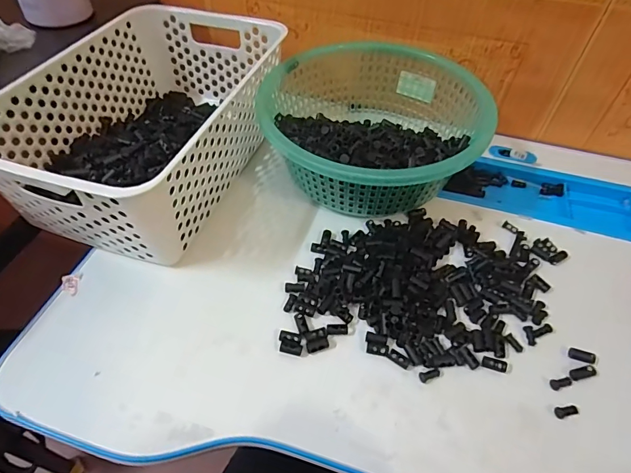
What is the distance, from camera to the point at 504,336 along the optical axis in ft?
1.128

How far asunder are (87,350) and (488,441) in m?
0.316

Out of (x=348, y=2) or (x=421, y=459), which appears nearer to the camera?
(x=421, y=459)

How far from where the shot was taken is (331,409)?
1.021 feet

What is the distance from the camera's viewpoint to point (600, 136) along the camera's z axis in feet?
1.665

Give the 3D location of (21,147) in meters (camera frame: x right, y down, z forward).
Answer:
(-0.286, -0.086, 0.398)

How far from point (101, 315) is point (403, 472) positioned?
27.1 centimetres

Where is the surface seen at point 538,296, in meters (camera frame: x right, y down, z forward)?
(0.204, 0.055, 0.374)

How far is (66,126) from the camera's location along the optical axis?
43.9 centimetres

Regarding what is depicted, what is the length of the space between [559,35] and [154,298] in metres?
0.501

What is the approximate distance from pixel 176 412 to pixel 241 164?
0.262 m

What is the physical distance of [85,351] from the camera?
1.082 ft

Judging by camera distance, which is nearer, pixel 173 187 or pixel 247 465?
pixel 173 187

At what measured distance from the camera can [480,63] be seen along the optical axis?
490mm

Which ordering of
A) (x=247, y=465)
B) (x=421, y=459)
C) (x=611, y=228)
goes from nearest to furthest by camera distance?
(x=421, y=459) → (x=247, y=465) → (x=611, y=228)

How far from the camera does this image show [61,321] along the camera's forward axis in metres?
0.345

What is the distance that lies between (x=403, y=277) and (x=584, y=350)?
0.158 meters

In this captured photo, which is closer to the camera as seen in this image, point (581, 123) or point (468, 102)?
point (468, 102)

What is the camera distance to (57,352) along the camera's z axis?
32.8 cm

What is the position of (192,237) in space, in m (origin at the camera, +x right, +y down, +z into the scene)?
(-0.120, 0.001, 0.399)

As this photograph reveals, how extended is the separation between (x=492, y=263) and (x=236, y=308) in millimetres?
241

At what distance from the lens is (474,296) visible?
14.52 inches

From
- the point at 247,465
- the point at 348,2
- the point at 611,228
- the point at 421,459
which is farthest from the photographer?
the point at 348,2
